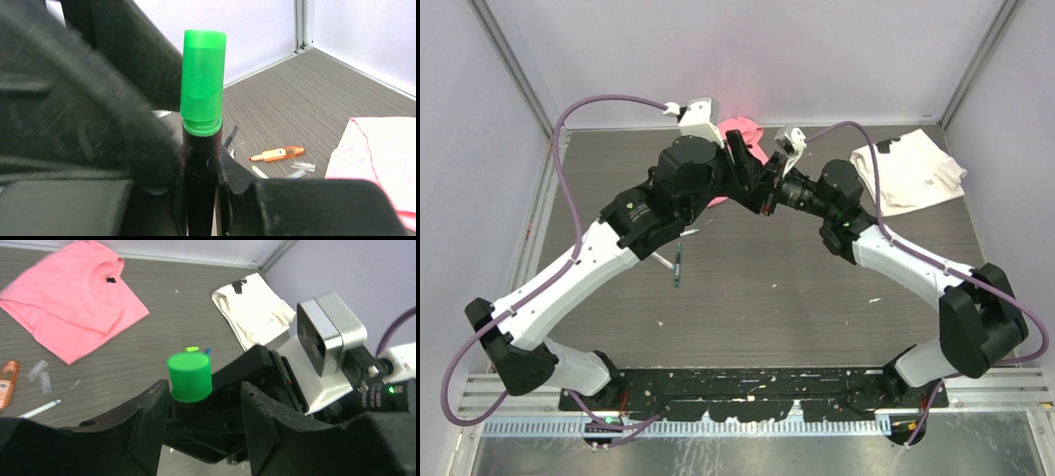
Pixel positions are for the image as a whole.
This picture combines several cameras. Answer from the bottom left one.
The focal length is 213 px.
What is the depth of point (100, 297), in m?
0.49
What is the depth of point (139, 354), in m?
0.50
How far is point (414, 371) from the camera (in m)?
0.11
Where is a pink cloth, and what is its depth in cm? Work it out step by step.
Position in the image: (73, 299)
Opposite edges: (28, 331), (123, 268)
Size in the image = √((123 − 28)² + (331 − 268)²) = 114 px
True size ≈ 26.1 cm
Depth = focal length × true size ÷ size in the image = 213 × 26.1 ÷ 114 = 48.8 cm
